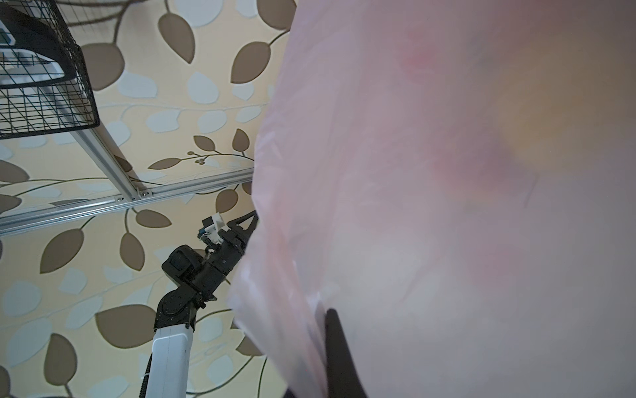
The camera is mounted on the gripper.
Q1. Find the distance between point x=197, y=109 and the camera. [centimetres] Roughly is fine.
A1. 53 cm

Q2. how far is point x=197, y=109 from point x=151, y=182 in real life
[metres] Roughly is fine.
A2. 0.31 m

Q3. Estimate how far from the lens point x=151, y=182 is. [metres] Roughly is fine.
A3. 0.67 m

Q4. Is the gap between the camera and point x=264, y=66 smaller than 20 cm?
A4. no

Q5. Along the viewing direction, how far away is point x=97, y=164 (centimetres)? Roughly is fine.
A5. 50 cm

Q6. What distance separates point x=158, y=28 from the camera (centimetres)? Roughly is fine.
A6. 37 cm

